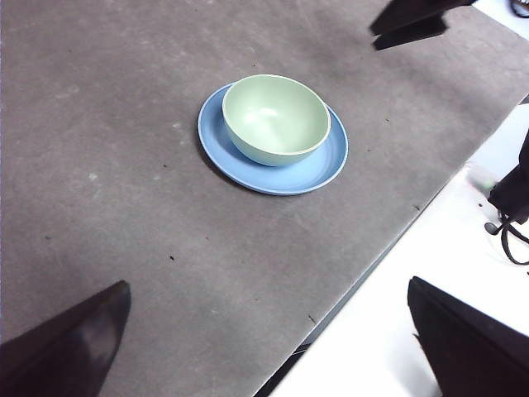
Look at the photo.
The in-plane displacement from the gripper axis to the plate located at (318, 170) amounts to 62 mm to the right and 66 mm down.
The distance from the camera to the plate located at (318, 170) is 491 mm.
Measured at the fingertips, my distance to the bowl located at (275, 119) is 427 mm.
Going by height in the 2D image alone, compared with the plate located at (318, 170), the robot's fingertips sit lower.
